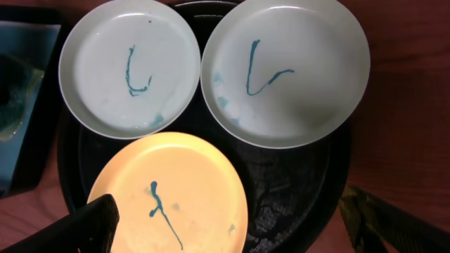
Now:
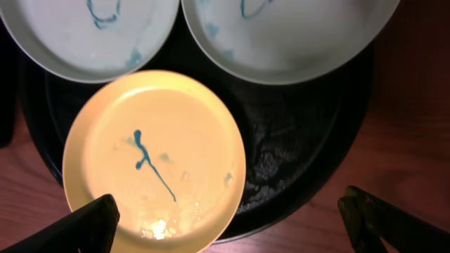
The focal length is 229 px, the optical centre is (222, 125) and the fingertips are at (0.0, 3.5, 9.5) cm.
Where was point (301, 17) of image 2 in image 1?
[294, 96]
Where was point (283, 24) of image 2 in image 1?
[280, 101]
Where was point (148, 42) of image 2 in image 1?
[170, 109]
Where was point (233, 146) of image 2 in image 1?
[236, 200]
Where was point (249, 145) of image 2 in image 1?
[250, 200]
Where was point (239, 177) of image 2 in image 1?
[241, 229]
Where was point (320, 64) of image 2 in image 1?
[312, 132]
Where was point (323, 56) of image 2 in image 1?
[313, 126]
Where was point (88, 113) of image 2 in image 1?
[113, 165]
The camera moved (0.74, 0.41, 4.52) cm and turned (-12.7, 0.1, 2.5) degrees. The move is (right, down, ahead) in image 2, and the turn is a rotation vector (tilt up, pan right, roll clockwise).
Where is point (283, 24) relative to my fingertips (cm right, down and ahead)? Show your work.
In image 1: (280, 101)
Lens distortion: small
Corrected for the turn = (280, 101) rotated by (12.7, -0.1, -2.5) degrees = (280, 45)
Parallax in y = 45 - 24 = 21 px
Pixels from centre = 45 - 125 = -80 px
Depth = (focal length · move down - pixels from centre · move ahead) / parallax = (229 · 0.41 - (-80) · 4.52) / 21 = (93.89 - (-361.6)) / 21 = 455.49 / 21 = 21.7 cm
Right of the camera = (x - centre x) · depth / focal length = (283 - 222) · 21.7 / 229 = 5.8 cm
Down from the camera = (y - centre y) · depth / focal length = (24 - 125) · 21.7 / 229 = -9.6 cm
From the fingertips = (right, down, depth) - fingertips = (5.8, -9.6, 21.7) - (0.0, 3.5, 9.5) = (5.8, -13.1, 12.2) cm
Would the fingertips close on that exact spot? no
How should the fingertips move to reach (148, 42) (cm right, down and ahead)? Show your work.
In image 1: (170, 109)
Lens distortion: small
Corrected for the turn = (170, 109) rotated by (12.7, -0.1, -2.5) degrees = (166, 59)
Parallax in x = 166 - 148 = 18 px
Pixels from centre = 166 - 222 = -56 px
Depth = (focal length · move right - pixels from centre · move ahead) / parallax = (229 · 0.74 - (-56) · 4.52) / 18 = (169.46 - (-253.12)) / 18 = 422.58 / 18 = 23.5 cm
Right of the camera = (x - centre x) · depth / focal length = (148 - 222) · 23.5 / 229 = -7.6 cm
Down from the camera = (y - centre y) · depth / focal length = (42 - 125) · 23.5 / 229 = -8.5 cm
From the fingertips = (right, down, depth) - fingertips = (-7.6, -8.5, 23.5) - (0.0, 3.5, 9.5) = (-7.6, -12.0, 14.0) cm
Would the fingertips close on that exact spot? no
